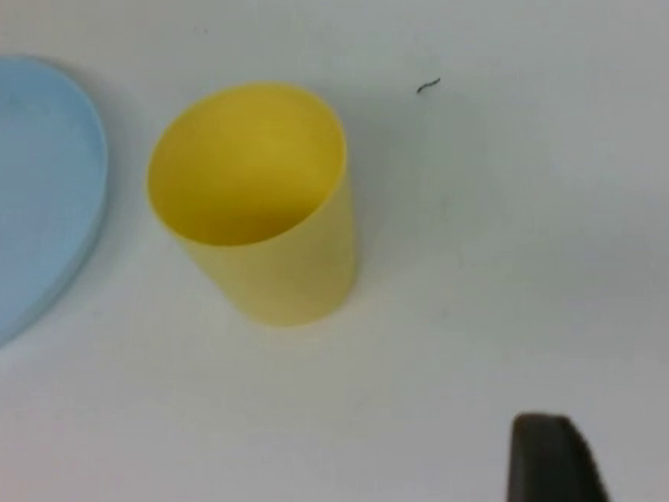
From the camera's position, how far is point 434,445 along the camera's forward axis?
361 millimetres

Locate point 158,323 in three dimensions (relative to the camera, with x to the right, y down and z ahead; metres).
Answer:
(-0.079, 0.033, 0.412)

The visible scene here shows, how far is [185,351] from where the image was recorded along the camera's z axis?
1.321ft

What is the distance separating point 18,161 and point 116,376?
0.456ft

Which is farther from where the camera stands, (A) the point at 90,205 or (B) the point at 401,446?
(A) the point at 90,205

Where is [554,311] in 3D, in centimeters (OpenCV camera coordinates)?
(9.0, 2.5, 37.9)

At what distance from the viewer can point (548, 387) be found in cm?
36.4

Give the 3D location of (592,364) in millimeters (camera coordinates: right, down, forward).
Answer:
(102, 45, 364)

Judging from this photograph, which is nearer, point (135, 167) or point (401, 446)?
point (401, 446)

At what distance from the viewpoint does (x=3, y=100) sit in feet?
1.61

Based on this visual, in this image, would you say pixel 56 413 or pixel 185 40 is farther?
pixel 185 40

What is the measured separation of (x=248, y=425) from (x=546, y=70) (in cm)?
21.8

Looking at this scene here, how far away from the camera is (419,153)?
0.43 m

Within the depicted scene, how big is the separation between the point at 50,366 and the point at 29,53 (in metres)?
0.20

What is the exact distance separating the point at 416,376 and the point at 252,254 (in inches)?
3.90

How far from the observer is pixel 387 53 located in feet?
1.53

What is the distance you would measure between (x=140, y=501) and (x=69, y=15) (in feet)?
0.95

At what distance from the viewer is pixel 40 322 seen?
424mm

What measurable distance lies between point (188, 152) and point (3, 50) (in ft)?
0.74

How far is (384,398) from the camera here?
37.5 cm

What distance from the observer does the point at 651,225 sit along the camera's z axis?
387 millimetres
